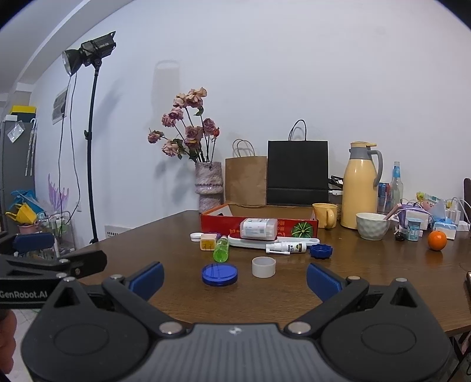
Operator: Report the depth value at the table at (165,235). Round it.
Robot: 26 inches
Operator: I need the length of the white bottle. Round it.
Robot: 3 inches
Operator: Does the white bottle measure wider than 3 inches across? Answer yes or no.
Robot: no
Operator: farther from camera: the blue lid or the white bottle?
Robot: the white bottle
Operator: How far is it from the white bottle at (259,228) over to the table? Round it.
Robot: 13 inches
